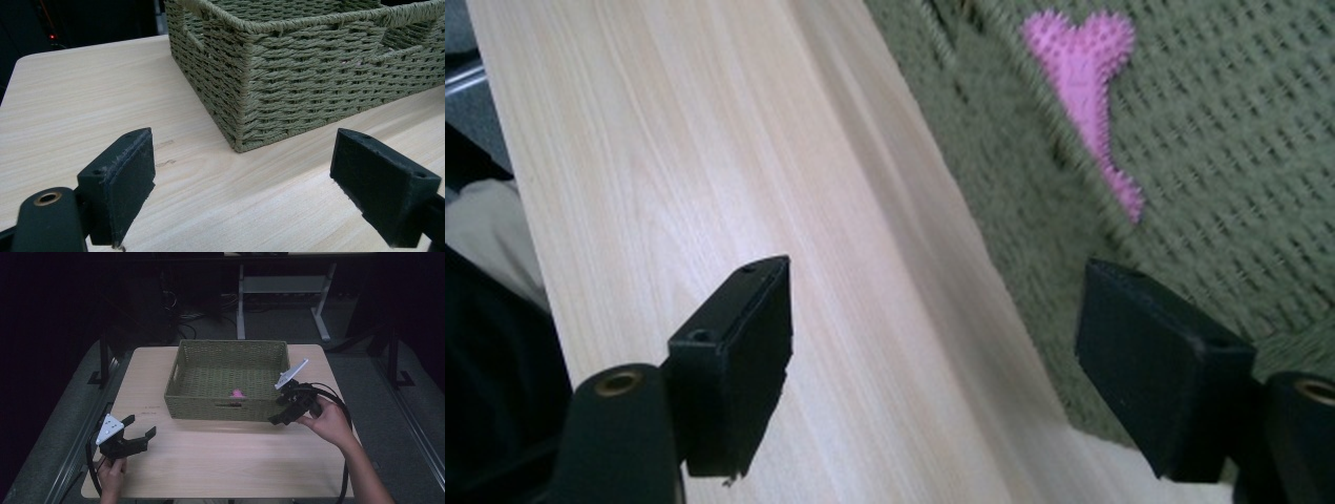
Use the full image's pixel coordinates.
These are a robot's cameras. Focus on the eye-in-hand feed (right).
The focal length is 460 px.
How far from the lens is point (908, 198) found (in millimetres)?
248

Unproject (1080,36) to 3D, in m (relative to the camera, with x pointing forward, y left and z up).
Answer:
(0.226, -0.095, 0.107)

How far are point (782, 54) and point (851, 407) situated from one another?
8.22 inches

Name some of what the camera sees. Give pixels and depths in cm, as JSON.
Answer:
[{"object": "toy", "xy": [1086, 72], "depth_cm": 22.1}]

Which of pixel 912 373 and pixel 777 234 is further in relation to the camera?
pixel 777 234

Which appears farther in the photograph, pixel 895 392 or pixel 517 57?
pixel 517 57

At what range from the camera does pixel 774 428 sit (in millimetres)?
225

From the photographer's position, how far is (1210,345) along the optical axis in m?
0.07

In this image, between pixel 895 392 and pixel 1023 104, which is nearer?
pixel 1023 104

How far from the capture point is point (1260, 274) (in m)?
0.22

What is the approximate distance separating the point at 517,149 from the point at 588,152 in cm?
4.6

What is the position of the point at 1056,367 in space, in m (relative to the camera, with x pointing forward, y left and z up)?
(0.200, -0.073, -0.050)

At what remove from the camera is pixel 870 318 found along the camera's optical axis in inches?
9.23

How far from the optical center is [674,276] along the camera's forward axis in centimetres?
24.8

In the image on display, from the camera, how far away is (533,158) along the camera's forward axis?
27.1cm

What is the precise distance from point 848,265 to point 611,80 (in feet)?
0.63

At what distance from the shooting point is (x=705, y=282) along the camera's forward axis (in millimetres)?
245

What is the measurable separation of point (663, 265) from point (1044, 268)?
0.651 ft
